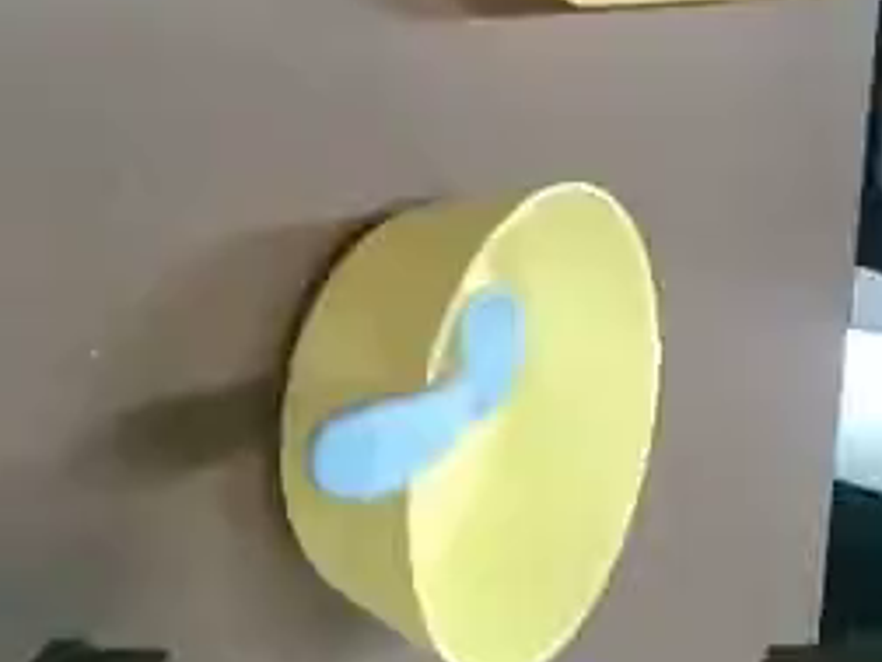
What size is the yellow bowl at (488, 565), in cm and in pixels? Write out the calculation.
True size ≈ 9.7 cm
Opposite edges: (422, 645), (511, 199)
Apparent size = √((511 − 422)² + (645 − 199)²) = 455 px
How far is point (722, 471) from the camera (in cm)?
56.8
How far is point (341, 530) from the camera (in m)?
0.294
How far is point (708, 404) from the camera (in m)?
0.542
